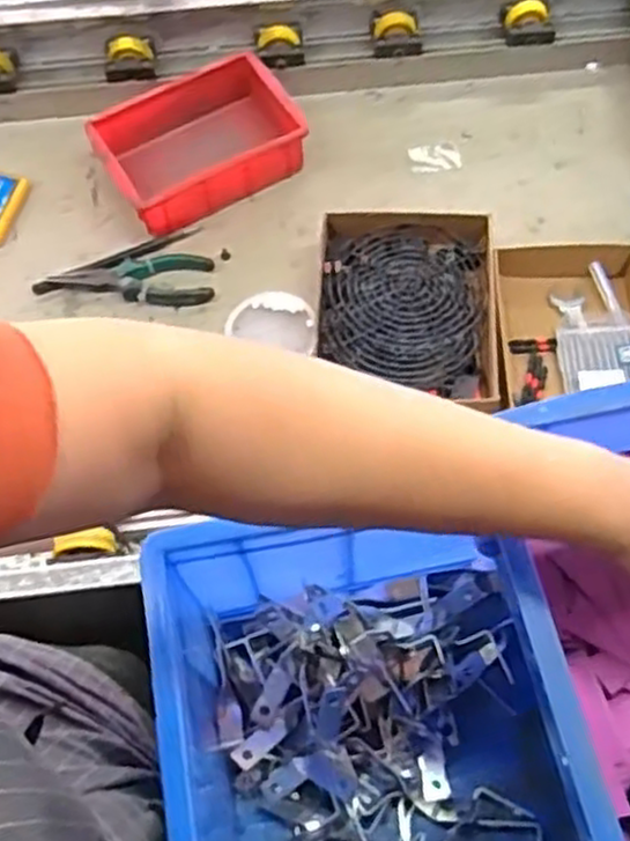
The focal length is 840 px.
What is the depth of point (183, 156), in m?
0.845
